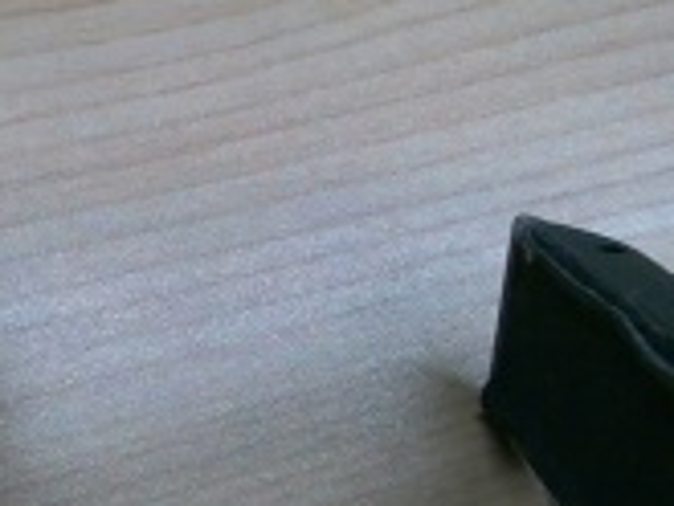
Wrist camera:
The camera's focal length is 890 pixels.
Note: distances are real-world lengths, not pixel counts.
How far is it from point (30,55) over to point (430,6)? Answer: 6.5 centimetres
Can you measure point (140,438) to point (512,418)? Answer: 4.4 centimetres
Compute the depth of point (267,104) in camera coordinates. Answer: 13.5 centimetres
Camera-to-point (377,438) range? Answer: 11.7 centimetres
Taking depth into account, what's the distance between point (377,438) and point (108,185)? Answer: 5.0 centimetres
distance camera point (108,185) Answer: 12.3 centimetres
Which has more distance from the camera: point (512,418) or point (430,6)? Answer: point (430,6)
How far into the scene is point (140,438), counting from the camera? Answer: 11.0 centimetres
